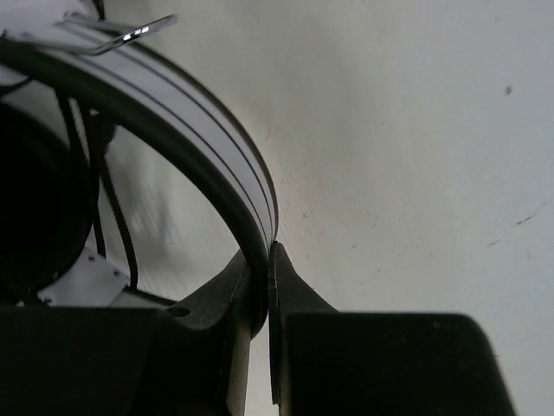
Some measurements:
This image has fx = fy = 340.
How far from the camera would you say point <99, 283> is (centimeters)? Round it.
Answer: 19 centimeters.
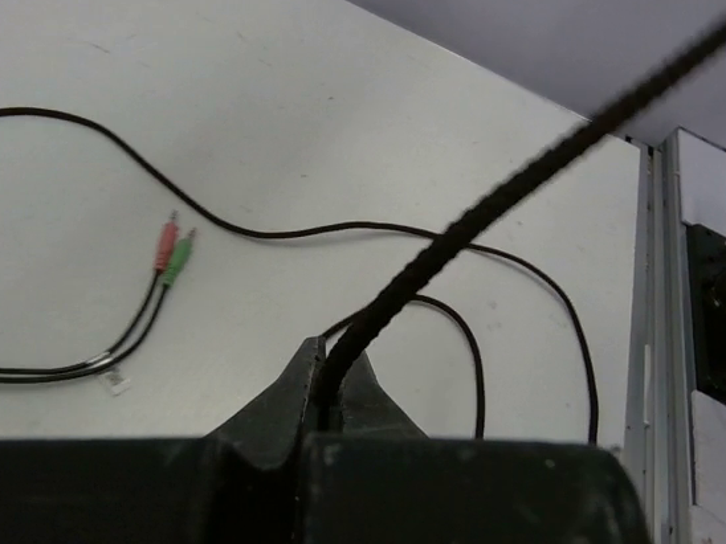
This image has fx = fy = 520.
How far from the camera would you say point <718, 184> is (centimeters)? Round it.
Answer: 58 centimeters.
